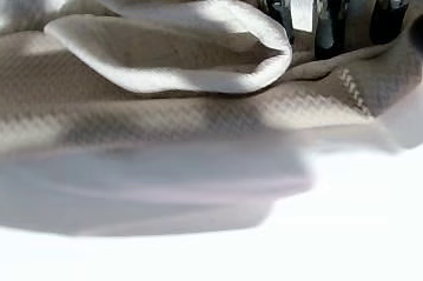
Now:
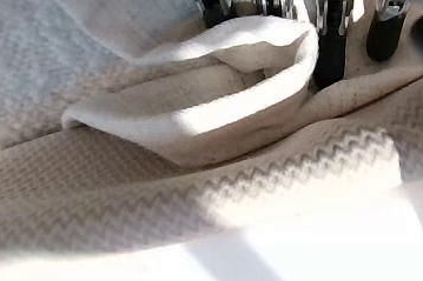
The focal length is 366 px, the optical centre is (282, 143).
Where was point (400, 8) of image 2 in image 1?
on the gripper
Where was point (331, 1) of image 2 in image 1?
on the gripper
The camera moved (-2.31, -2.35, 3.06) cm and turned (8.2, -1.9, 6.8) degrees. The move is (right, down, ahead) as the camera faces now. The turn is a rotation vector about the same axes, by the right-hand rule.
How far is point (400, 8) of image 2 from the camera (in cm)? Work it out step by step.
Match in image 1: it moves with the camera, so can't triangulate
Depth by eye ≈ 10.7 cm
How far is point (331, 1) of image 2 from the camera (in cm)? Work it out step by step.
Match in image 1: it moves with the camera, so can't triangulate
Depth by eye ≈ 10.2 cm
